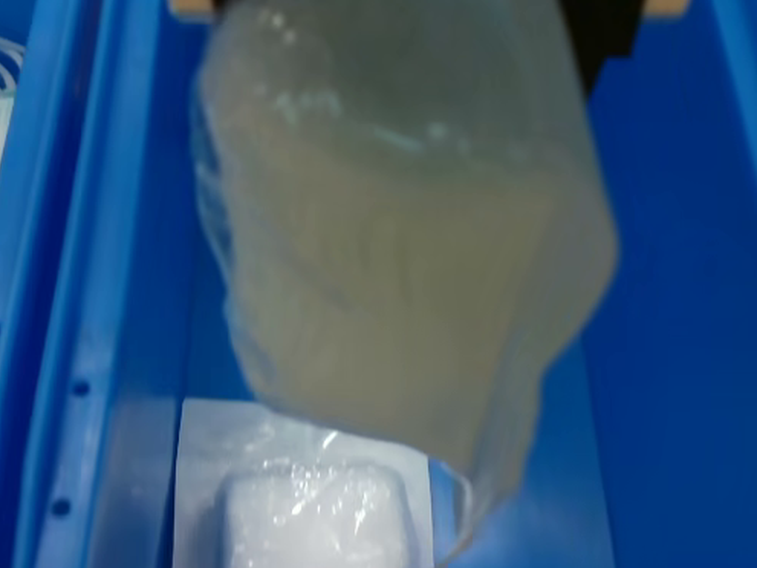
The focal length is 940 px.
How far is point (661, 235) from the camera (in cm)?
27.4
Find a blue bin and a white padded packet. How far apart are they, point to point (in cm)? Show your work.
Blue bin: pixel (681, 386), depth: about 25.7 cm
White padded packet: pixel (314, 561), depth: about 25.0 cm
Gap across the image: about 10.9 cm
Depth gap = 25.7 - 25.0 = 0.7 cm
Distance = sqrt(gap across the image^2 + depth gap^2) = sqrt(10.9^2 + 0.7^2) = 10.9 cm
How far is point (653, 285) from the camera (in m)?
0.277
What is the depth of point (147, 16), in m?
0.221
